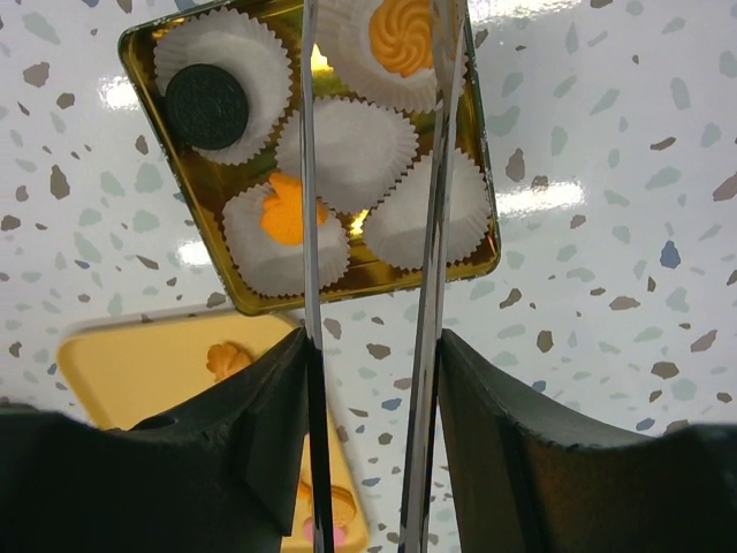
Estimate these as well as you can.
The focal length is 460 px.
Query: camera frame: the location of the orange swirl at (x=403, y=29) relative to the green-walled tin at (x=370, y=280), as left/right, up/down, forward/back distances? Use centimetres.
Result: Right 1.8cm, up 12.9cm and back 5.6cm
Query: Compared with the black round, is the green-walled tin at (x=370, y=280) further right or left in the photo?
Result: Right
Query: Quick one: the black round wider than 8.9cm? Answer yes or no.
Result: No
